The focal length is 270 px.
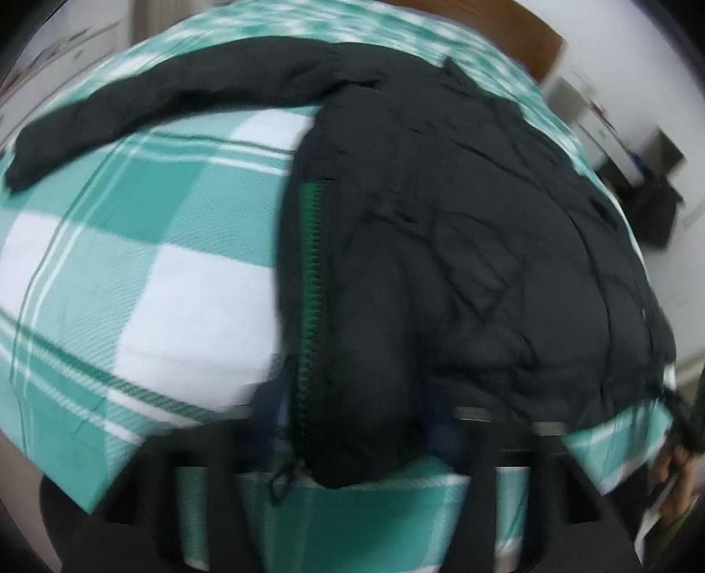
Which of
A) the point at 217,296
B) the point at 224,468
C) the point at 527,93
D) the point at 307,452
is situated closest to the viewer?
the point at 224,468

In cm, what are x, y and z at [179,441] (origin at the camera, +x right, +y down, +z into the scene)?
(-4.7, 4.1, 5.4)

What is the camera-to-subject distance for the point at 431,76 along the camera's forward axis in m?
0.270

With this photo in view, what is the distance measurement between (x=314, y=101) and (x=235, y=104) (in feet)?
0.223

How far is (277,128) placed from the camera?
167 mm

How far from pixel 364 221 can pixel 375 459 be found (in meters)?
0.102

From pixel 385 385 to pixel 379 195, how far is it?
0.091 meters

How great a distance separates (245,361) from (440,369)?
0.269 ft

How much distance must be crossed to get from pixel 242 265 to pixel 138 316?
2.24 inches

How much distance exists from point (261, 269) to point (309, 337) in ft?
0.154

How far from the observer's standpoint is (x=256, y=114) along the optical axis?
170 millimetres

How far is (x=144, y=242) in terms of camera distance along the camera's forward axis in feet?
0.352

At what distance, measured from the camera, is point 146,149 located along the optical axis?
0.128m

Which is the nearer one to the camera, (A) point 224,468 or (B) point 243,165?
(A) point 224,468

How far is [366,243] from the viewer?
4.67 inches

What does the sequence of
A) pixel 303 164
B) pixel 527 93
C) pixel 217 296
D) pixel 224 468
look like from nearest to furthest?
pixel 224 468, pixel 217 296, pixel 303 164, pixel 527 93

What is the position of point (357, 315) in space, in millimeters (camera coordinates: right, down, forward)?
(3, 9, 100)

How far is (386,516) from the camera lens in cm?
9.2

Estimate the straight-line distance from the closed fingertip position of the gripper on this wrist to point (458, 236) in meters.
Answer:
0.086

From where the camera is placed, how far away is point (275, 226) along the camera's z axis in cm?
13.2

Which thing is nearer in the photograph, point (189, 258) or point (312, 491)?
point (312, 491)

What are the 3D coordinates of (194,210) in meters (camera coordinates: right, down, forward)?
(-0.084, -0.043, 0.123)

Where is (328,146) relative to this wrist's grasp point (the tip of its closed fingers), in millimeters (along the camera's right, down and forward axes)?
(-13, -116, 6)

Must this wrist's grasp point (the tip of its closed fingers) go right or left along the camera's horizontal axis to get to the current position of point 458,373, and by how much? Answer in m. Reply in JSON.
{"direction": "right", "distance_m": 0.047}

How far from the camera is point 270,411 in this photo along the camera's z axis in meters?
0.073

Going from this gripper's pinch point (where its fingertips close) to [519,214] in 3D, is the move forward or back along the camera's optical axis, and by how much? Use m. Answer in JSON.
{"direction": "forward", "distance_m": 0.027}
